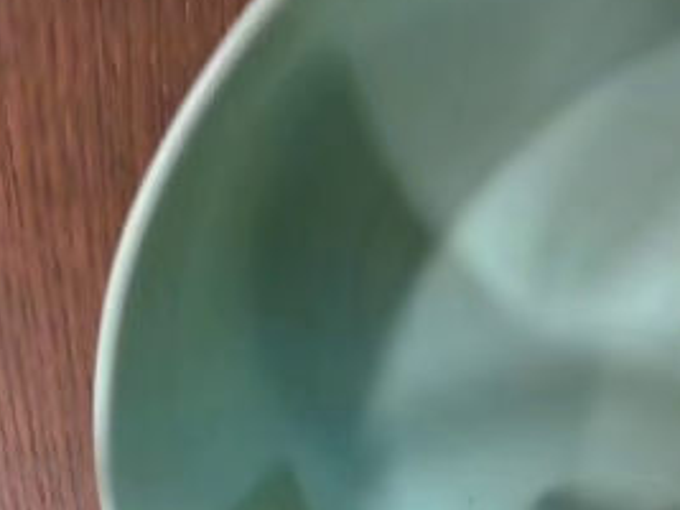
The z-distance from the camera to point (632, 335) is 5.1 in.
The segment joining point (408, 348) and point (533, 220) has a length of 1.0 in.
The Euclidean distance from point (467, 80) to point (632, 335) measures 1.8 in.
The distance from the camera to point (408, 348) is 4.9 in.
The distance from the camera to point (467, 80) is 4.4 in.
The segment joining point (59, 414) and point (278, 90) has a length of 2.4 in.
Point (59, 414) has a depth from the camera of 4.8 in.
